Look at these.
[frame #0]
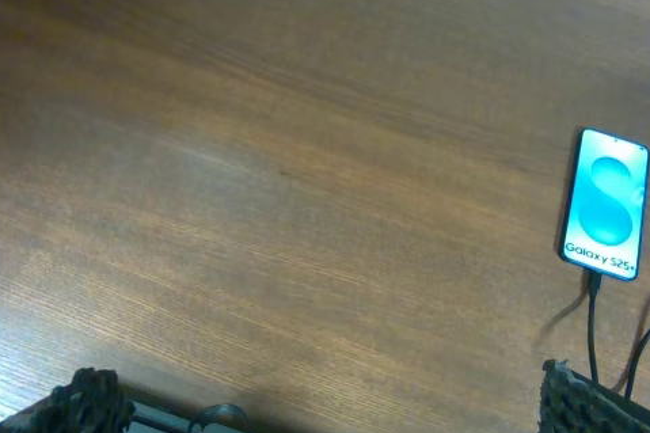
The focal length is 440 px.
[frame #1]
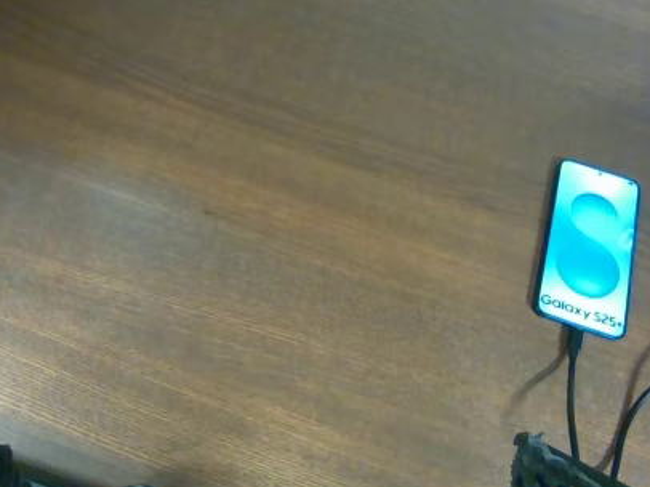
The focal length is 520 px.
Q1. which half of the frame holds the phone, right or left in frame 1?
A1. Right

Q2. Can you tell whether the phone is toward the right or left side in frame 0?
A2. Right

